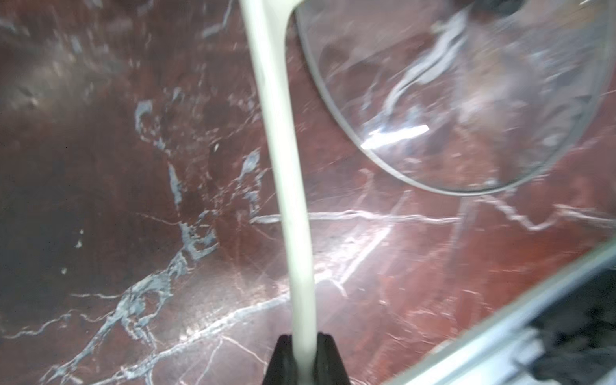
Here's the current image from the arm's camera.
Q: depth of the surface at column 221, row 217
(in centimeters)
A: 15.7
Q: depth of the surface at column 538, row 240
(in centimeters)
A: 20.8
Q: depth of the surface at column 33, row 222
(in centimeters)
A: 13.7
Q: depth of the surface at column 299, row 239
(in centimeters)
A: 7.2
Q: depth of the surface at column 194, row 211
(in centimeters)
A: 15.4
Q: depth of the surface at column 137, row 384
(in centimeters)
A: 15.3
